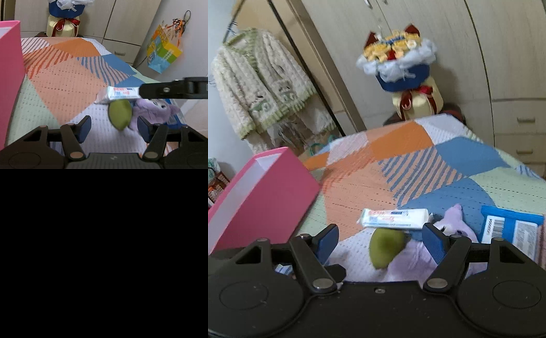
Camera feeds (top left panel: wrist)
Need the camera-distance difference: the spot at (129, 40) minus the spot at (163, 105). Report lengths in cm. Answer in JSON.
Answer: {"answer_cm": 76.6}
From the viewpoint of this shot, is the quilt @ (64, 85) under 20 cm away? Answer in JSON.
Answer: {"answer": false}
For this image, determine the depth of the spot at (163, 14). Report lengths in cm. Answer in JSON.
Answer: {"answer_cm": 80.9}
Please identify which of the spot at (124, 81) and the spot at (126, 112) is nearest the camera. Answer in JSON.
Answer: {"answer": "spot at (126, 112)"}
